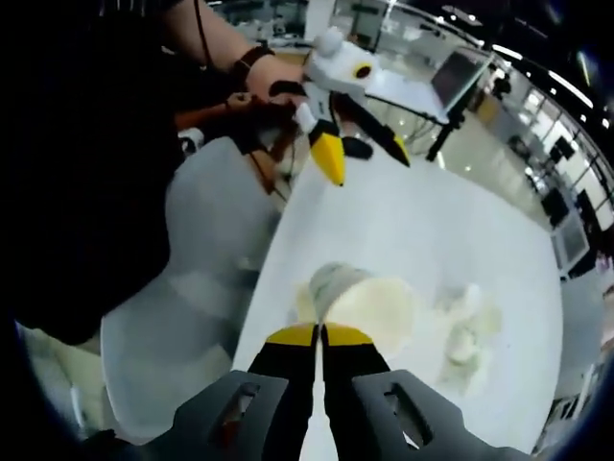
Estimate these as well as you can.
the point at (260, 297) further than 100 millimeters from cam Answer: Yes.
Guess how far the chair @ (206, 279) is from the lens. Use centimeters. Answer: Roughly 26.7 centimeters.
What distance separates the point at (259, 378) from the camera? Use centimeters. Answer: Roughly 5.5 centimeters.
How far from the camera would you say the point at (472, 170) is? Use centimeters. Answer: Roughly 208.1 centimeters.
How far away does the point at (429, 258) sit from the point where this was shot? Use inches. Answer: Roughly 14.2 inches.
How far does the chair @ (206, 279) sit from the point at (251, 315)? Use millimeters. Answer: Roughly 88 millimeters.
